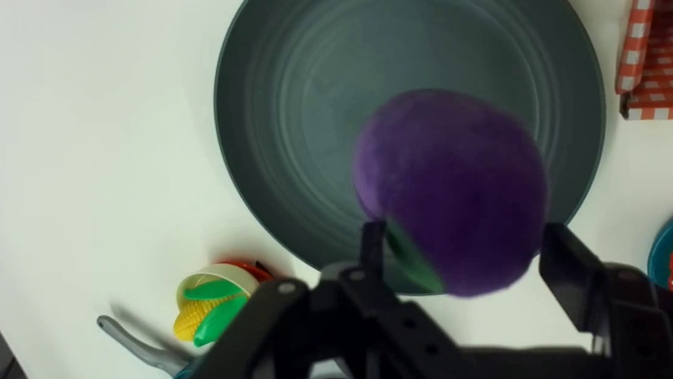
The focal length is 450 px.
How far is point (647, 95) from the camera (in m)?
0.207
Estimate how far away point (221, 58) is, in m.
0.292
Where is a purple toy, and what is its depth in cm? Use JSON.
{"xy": [450, 180], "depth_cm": 14.4}
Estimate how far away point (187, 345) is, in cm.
48.7
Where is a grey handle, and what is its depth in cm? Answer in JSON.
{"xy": [153, 356], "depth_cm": 47.6}
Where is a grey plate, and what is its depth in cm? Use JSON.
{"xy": [349, 36], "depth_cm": 30.0}
